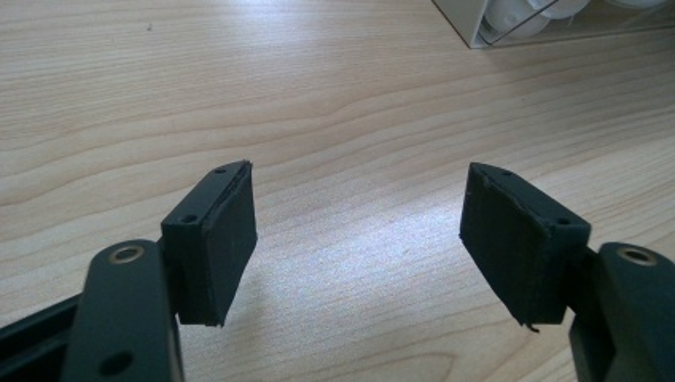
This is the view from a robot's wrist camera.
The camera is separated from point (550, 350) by 12.9 cm.
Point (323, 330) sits 12.2 cm from the camera.
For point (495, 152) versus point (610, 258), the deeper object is point (495, 152).
